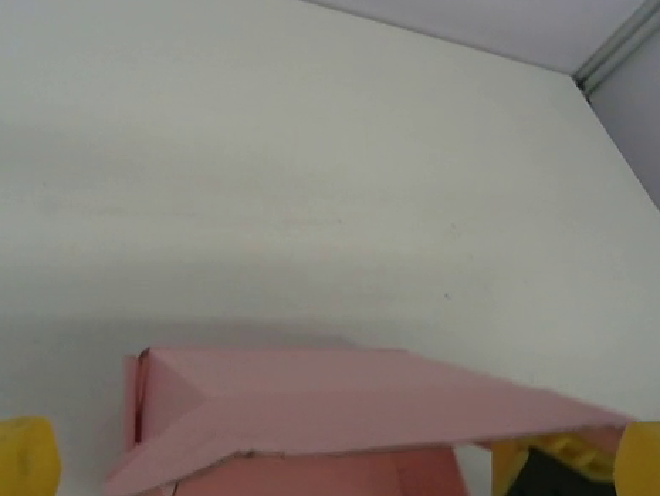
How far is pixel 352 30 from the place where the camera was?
1.859ft

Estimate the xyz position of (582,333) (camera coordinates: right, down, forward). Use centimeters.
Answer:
(20.8, 7.0, 45.8)

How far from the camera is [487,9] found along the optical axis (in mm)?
650

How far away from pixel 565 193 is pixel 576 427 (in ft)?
1.441

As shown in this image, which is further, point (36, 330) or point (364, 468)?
point (364, 468)

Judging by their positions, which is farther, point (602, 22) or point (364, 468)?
point (602, 22)

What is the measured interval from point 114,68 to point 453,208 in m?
0.287

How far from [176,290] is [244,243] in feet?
0.191

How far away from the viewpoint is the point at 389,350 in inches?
13.85

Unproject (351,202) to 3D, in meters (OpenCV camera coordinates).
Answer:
(0.016, -0.035, 0.422)

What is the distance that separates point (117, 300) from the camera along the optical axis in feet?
0.971

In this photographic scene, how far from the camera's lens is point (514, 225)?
1.650 ft

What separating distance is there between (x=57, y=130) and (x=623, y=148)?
26.47 inches

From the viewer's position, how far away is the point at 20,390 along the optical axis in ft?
0.825

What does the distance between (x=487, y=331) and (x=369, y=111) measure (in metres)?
0.220

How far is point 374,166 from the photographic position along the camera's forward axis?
458mm

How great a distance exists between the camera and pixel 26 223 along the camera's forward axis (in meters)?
0.296

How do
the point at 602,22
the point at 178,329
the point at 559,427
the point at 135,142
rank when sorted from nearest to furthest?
the point at 559,427 → the point at 178,329 → the point at 135,142 → the point at 602,22

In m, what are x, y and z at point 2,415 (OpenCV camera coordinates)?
(-0.144, 0.074, 0.243)

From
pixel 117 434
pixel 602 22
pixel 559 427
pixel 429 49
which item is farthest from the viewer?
pixel 602 22

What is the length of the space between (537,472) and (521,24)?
0.625 meters

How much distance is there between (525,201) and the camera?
1.745 feet

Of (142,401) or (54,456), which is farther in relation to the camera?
(142,401)
